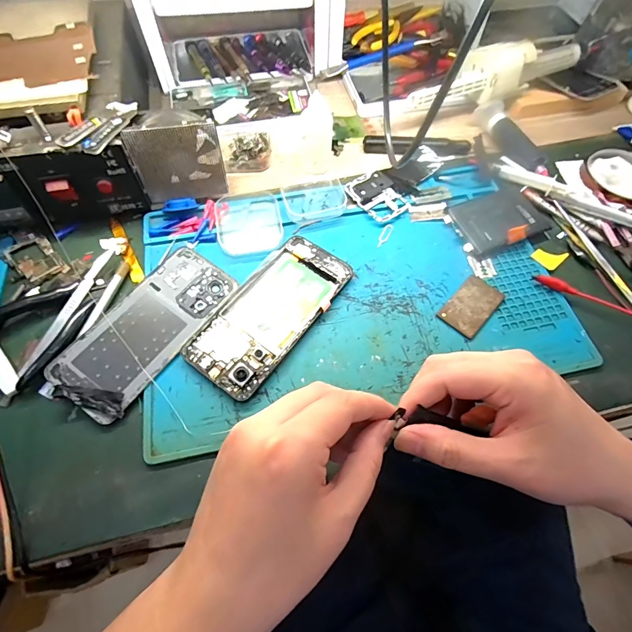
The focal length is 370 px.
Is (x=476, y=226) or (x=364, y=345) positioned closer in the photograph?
(x=364, y=345)

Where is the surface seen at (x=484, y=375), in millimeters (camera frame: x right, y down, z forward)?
(92, 32, 201)

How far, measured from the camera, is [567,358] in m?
0.32

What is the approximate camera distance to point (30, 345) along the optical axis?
0.31 m

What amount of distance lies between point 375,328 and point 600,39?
0.49 metres

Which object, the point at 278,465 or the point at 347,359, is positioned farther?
the point at 347,359

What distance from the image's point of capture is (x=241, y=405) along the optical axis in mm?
294

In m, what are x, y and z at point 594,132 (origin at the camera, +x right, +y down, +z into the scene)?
(0.350, -0.230, 0.464)

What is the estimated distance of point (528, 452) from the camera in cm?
19.2

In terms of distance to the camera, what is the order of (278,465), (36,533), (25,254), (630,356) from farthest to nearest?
(25,254), (630,356), (36,533), (278,465)

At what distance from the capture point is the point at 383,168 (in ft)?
1.36

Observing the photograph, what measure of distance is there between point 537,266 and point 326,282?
0.679ft

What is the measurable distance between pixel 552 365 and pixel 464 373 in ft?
0.53

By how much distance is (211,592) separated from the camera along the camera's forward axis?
0.501ft

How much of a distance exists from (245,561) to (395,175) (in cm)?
37.9

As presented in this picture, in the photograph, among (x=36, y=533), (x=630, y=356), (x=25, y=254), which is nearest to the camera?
(x=36, y=533)

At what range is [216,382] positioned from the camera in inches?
11.58

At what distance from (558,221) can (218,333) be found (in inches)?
14.32

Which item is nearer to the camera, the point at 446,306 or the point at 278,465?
the point at 278,465

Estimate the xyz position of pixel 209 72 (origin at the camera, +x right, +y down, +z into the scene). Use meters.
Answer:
(-0.136, -0.311, 0.472)

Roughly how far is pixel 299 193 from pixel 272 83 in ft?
0.69

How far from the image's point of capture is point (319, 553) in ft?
0.54

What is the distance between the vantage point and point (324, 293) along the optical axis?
1.110 feet
